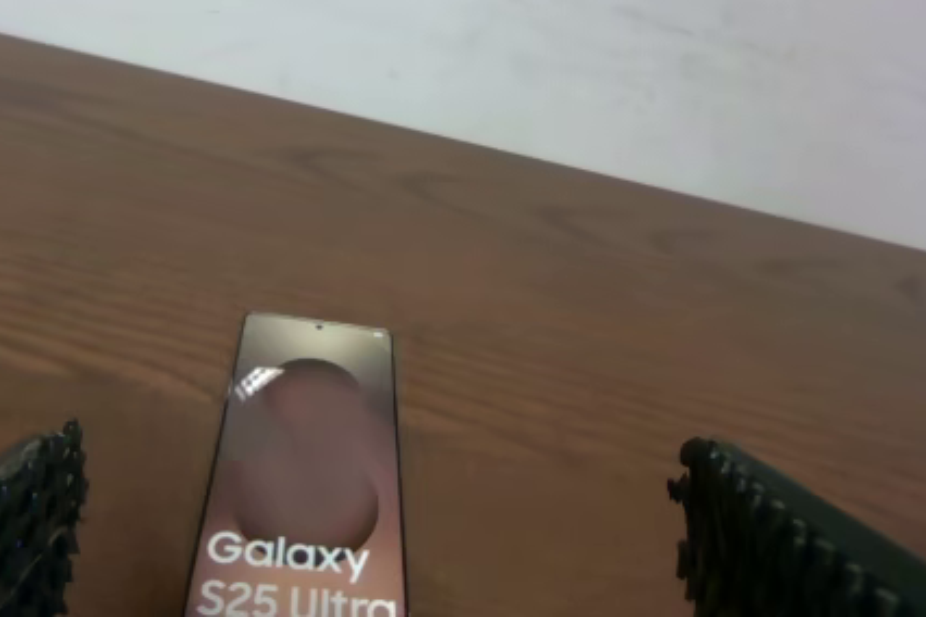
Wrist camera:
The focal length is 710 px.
Where do I need to move, side to side and up and down, to be pointing at the phone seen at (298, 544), in centimetres?
Answer:
3.6 centimetres left, 14.4 centimetres down
How far does the TCP still need to travel forward to reach the level of the phone, in centimetres?
Answer:
Approx. 10.8 centimetres
